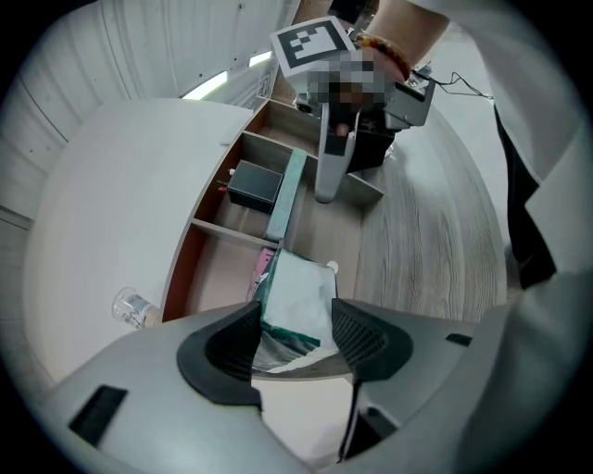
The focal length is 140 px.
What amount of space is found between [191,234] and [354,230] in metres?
0.56

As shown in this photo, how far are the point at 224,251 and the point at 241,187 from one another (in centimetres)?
20.4

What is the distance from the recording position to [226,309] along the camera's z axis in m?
0.07

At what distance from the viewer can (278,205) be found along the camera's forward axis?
291mm

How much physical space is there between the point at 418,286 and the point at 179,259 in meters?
0.56

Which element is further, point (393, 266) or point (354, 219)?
point (354, 219)

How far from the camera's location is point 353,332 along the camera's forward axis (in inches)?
2.62

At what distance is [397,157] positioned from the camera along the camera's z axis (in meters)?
0.44

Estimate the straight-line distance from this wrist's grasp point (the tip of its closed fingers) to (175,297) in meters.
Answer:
0.33

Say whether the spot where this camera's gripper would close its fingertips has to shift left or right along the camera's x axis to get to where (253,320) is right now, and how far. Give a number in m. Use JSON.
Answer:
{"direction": "left", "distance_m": 0.034}

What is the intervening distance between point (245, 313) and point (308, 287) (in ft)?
0.17

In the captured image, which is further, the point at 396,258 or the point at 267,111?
the point at 267,111

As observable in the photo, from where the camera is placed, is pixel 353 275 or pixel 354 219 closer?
pixel 353 275

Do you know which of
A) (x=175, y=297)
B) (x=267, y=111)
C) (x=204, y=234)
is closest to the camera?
(x=175, y=297)

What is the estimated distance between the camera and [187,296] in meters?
0.32

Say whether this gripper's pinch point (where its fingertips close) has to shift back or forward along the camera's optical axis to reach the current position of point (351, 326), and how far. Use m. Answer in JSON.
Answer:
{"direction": "back", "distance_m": 0.041}

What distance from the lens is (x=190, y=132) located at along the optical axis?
42.9cm

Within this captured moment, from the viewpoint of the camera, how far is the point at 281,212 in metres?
0.29

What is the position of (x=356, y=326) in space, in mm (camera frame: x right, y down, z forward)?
(33, 50, 65)

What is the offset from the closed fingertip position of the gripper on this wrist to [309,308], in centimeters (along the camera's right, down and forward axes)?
(0.1, 0.0, -1.7)

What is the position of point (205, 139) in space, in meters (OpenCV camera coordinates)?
(-0.370, -0.389, 0.444)

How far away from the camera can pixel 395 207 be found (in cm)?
41.3

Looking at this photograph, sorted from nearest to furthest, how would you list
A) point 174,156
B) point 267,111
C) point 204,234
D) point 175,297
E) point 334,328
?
1. point 334,328
2. point 175,297
3. point 204,234
4. point 174,156
5. point 267,111

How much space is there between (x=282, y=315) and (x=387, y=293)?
0.41m

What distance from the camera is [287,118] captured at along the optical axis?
0.50m

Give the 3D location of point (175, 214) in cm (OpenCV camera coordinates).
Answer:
(-38.1, -6.4, 35.9)

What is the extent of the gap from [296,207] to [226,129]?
18.53 inches
